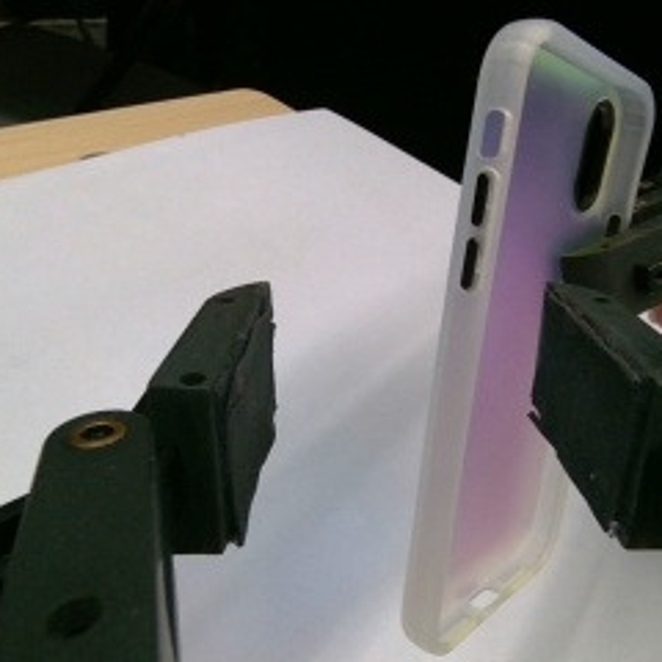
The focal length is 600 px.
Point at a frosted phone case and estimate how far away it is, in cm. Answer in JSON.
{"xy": [542, 199], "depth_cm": 15.3}
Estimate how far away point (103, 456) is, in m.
0.072
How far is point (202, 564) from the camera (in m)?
0.241
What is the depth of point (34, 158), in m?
0.440
